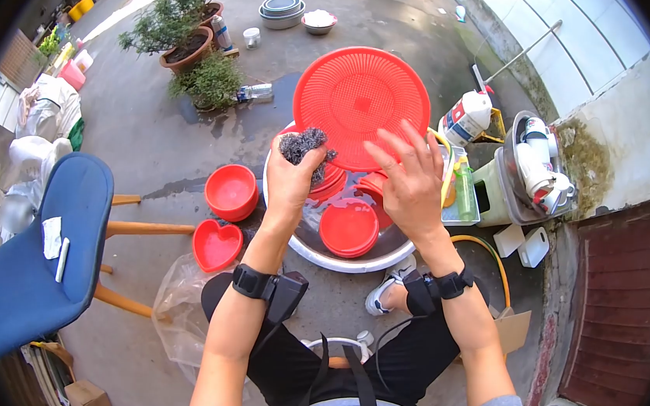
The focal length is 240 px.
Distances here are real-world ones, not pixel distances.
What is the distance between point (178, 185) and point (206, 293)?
67.2cm

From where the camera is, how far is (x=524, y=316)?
0.539 meters

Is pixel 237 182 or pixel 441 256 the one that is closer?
pixel 441 256

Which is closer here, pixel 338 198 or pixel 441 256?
pixel 441 256

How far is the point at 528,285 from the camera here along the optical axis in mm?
764

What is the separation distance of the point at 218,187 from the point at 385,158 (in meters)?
0.627

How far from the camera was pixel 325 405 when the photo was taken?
12.99 inches

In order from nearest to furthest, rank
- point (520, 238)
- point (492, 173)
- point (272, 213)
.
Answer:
point (272, 213), point (492, 173), point (520, 238)

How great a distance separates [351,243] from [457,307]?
544 millimetres

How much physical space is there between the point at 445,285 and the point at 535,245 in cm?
89.8

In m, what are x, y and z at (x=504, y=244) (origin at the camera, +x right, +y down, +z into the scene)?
(0.751, 0.160, 0.784)

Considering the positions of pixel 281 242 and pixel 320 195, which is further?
pixel 320 195

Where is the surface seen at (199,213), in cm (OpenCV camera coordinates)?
(-47.6, 3.2, 82.2)

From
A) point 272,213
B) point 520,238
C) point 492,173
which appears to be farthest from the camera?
point 520,238

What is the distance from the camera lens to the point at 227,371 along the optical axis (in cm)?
22.4

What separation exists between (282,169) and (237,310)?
18.7 centimetres

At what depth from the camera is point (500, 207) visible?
0.669m

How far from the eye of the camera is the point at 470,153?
36.36 inches

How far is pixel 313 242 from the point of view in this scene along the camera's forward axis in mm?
841

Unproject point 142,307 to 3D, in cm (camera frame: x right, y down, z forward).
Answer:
(-77.6, 42.2, 71.3)

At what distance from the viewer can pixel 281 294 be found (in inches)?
10.87

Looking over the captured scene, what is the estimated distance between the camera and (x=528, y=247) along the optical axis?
0.746 meters

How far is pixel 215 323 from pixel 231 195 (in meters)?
0.564
